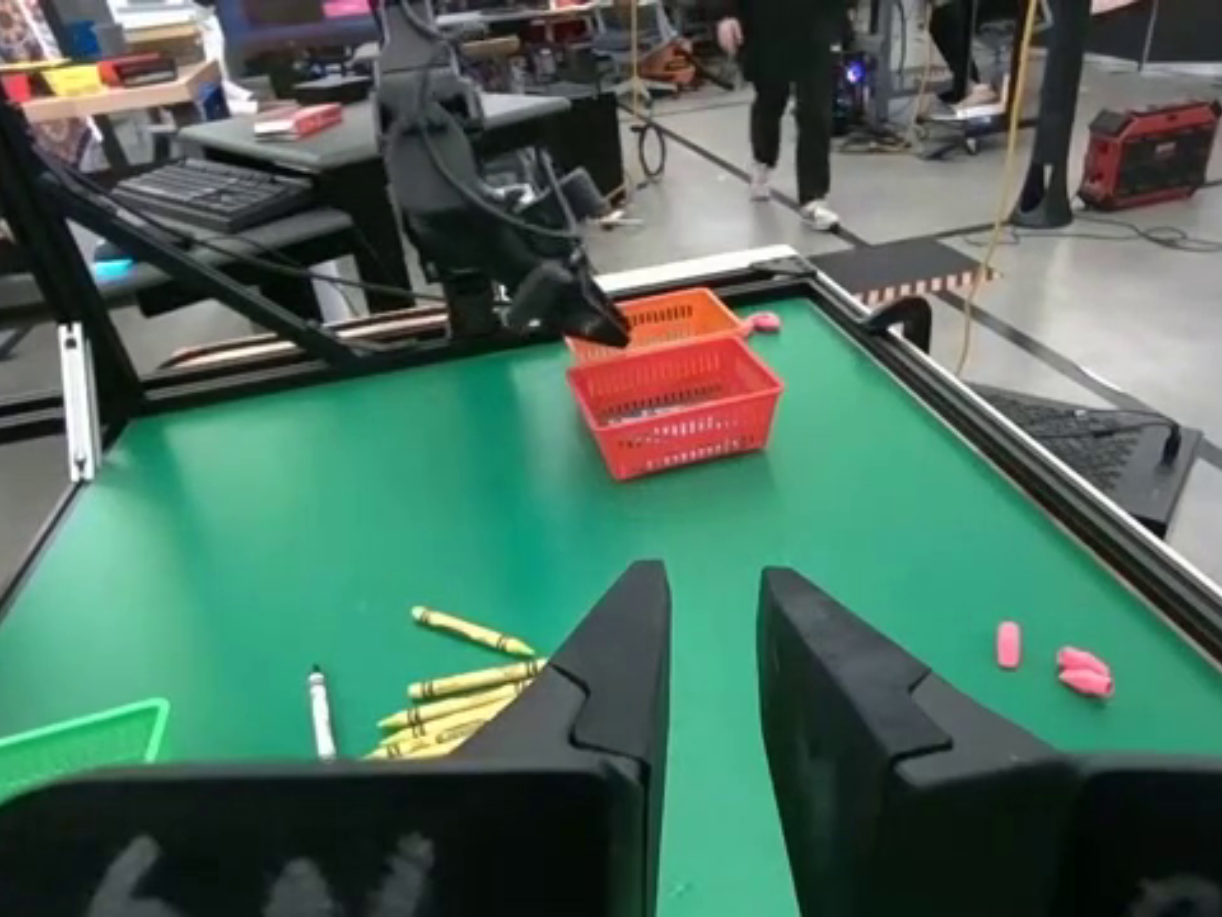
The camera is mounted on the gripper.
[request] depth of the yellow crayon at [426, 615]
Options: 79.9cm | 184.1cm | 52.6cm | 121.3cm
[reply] 52.6cm
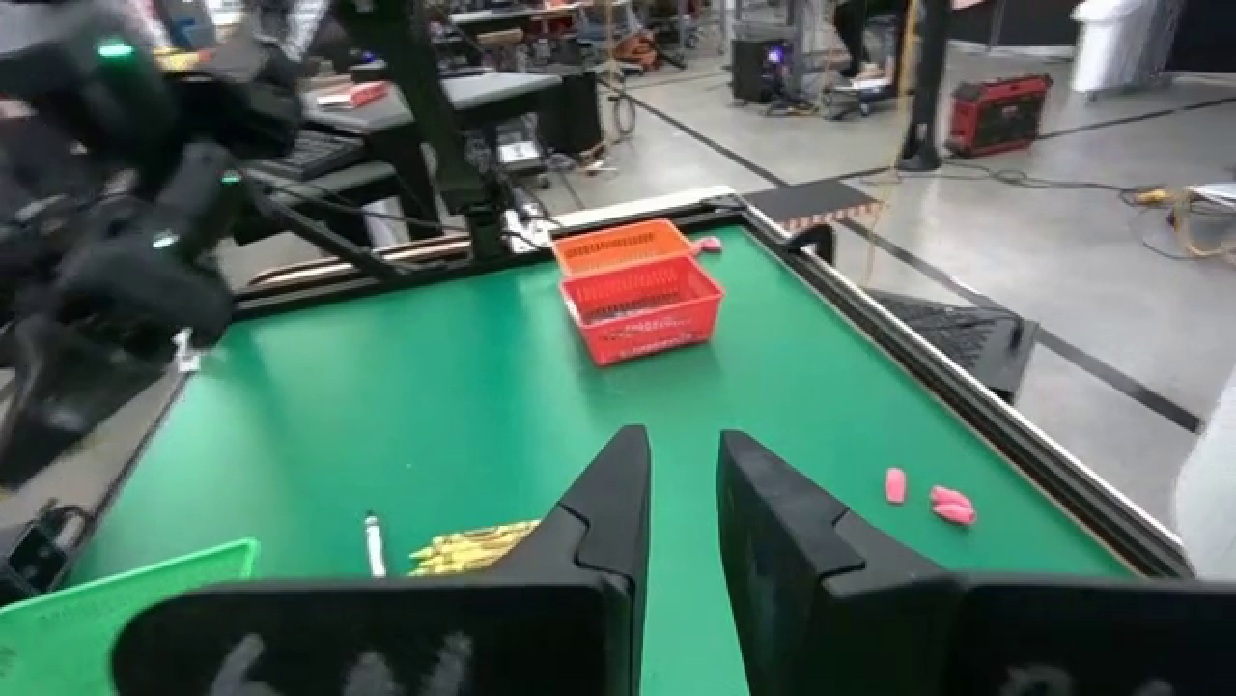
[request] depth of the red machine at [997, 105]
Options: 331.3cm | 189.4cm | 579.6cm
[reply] 331.3cm
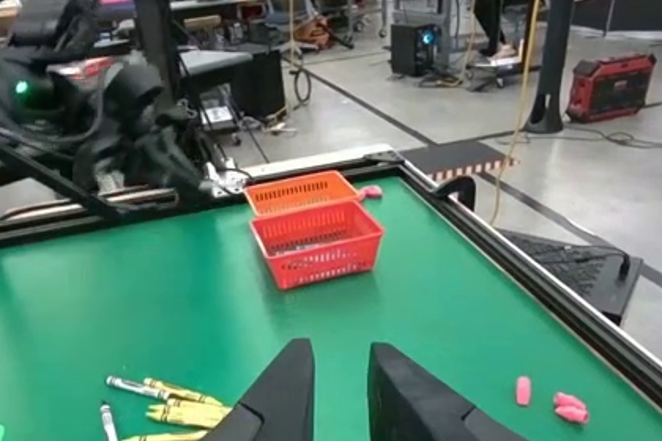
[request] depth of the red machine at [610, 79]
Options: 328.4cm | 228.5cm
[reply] 328.4cm
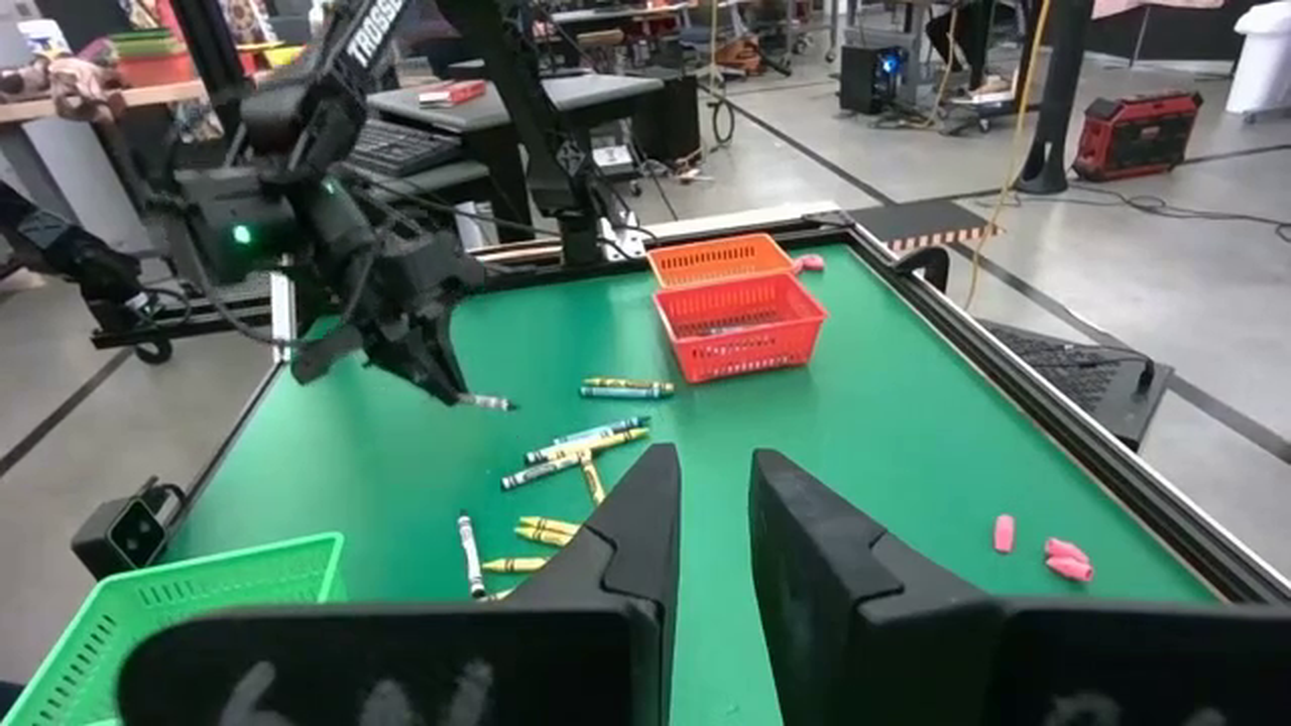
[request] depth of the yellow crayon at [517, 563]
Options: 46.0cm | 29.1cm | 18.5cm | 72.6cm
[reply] 46.0cm
